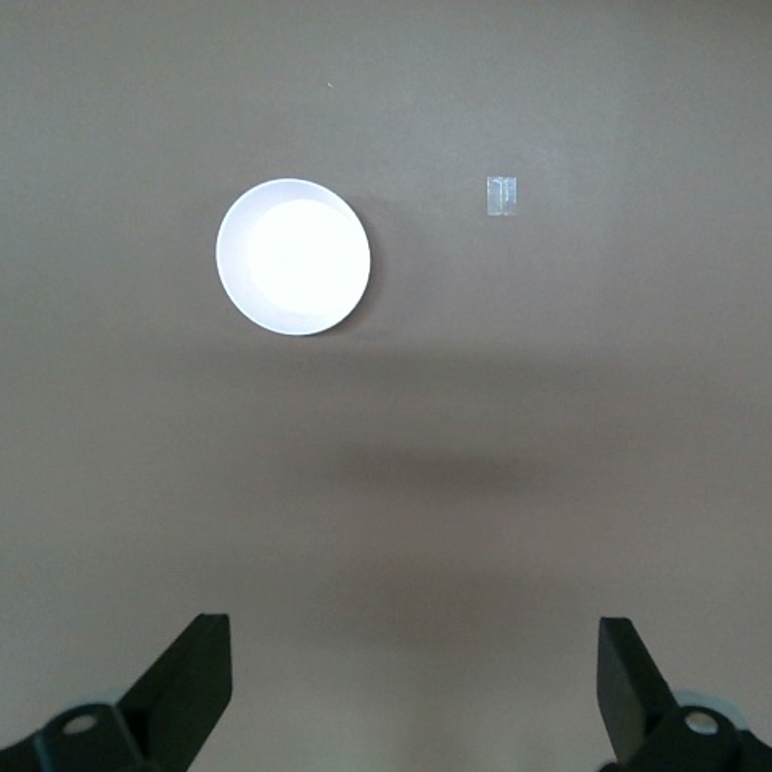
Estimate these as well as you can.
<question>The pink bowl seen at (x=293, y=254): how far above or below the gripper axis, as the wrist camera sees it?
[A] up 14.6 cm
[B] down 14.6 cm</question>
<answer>[A] up 14.6 cm</answer>
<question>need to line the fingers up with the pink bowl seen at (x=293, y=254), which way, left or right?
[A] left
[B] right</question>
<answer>[A] left</answer>
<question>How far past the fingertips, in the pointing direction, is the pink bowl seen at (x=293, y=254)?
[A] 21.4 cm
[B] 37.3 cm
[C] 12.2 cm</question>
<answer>[B] 37.3 cm</answer>
